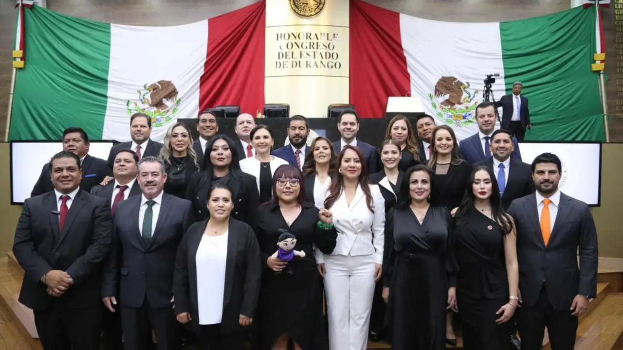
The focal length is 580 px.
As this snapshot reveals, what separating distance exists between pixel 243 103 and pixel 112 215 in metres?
5.55

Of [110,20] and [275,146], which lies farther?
[110,20]

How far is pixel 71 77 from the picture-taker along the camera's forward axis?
888cm

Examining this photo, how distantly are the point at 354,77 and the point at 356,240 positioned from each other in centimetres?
592

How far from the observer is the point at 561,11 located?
8.82m

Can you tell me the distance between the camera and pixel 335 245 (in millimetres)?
3416

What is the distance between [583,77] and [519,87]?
1297 mm

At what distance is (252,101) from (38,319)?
19.7 ft

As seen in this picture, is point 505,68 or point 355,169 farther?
point 505,68

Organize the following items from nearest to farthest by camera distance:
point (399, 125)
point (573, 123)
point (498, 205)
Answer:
point (498, 205) < point (399, 125) < point (573, 123)

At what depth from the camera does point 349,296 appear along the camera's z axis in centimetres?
350

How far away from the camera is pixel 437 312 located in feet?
11.2

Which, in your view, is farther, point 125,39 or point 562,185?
point 125,39

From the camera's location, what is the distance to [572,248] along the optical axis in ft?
11.0

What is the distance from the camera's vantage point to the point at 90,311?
334cm

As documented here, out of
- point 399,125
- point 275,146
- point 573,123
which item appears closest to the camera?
point 399,125

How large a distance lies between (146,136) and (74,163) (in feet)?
3.64

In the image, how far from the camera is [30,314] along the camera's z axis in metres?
4.61

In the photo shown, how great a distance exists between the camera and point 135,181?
3.80 metres

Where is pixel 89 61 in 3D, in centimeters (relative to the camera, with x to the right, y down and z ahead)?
(-342, -175, 891)

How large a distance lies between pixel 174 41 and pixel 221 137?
18.9 feet

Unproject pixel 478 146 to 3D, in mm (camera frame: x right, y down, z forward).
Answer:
(1308, -227, 4512)

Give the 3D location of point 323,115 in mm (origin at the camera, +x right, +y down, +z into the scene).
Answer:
(182, -905, 8820)
